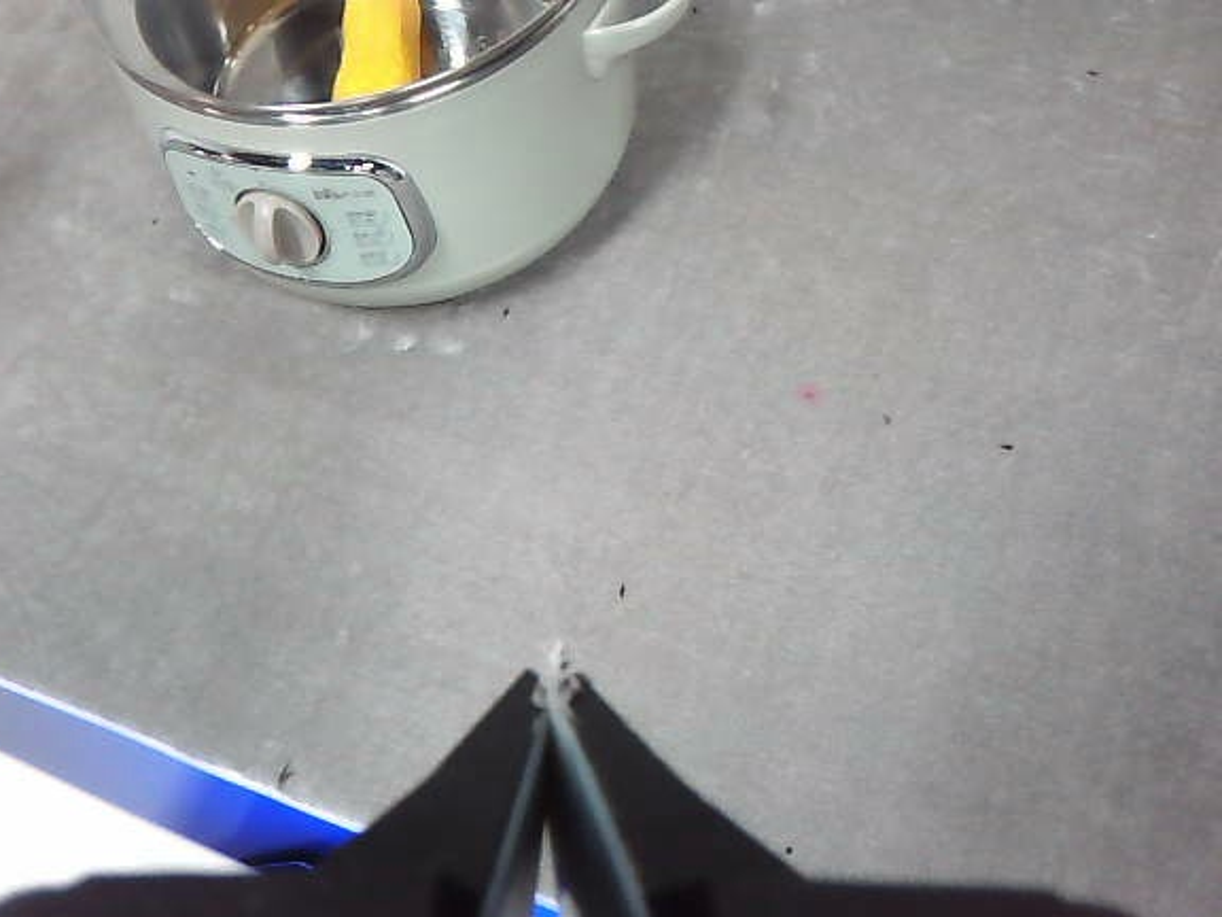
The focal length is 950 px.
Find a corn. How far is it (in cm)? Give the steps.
Location: (382, 49)
Edge pixels: (342, 50), (421, 50)
Size in the image = 421 − 342 = 79 px
Actual size ≈ 3.9 cm
Depth = focal length × actual size ÷ size in the image = 950 × 3.9 ÷ 79 = 46.9 cm
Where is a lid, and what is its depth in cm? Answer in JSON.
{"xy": [291, 54], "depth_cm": 50.5}
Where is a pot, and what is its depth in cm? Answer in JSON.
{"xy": [395, 179], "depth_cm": 39.6}
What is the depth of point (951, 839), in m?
0.365
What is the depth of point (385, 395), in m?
0.476
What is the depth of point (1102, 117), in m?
0.504
